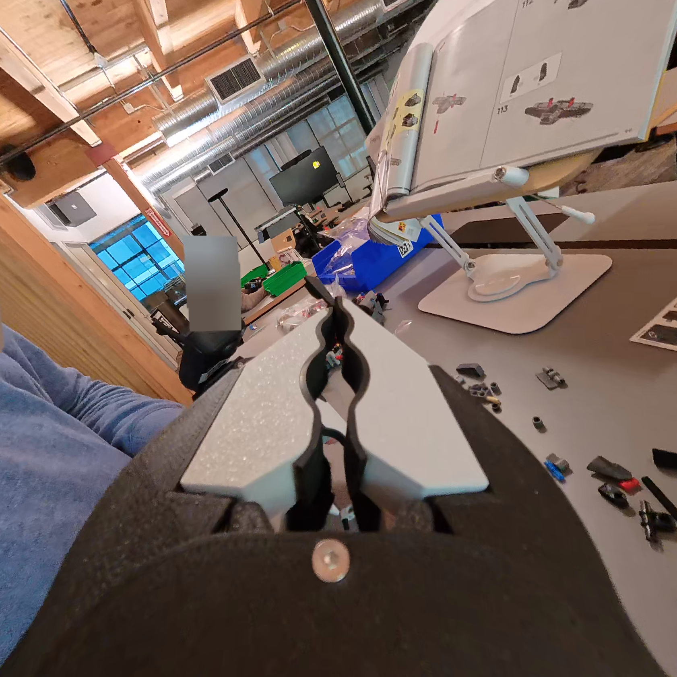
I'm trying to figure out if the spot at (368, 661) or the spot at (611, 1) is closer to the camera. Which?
the spot at (368, 661)
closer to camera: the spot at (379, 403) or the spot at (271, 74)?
the spot at (379, 403)
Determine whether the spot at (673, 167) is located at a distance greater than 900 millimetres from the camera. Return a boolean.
true
